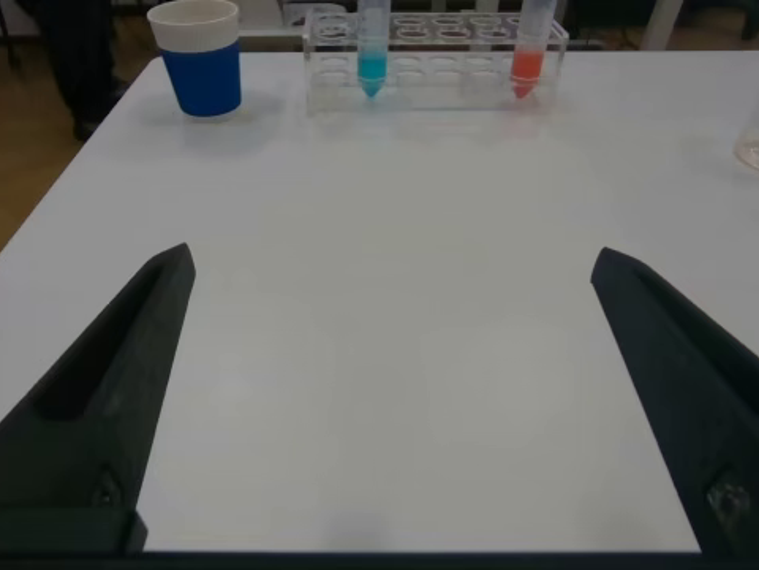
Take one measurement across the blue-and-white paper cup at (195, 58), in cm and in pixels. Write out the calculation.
Actual size ≈ 6.4 cm
Endpoints: (163, 59), (237, 57)
Size in the image = √((237 - 163)² + (59 - 57)²) = 74 px
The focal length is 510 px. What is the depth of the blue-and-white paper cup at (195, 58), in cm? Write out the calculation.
Depth = focal length × actual size / size in the image = 510 × 6.4 / 74 = 44.1 cm
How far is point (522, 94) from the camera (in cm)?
49.1
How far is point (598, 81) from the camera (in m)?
0.553
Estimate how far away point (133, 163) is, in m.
0.427
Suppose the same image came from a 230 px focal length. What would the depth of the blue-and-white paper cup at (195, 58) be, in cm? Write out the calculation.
Depth = focal length × actual size / size in the image = 230 × 6.4 / 74 = 19.9 cm
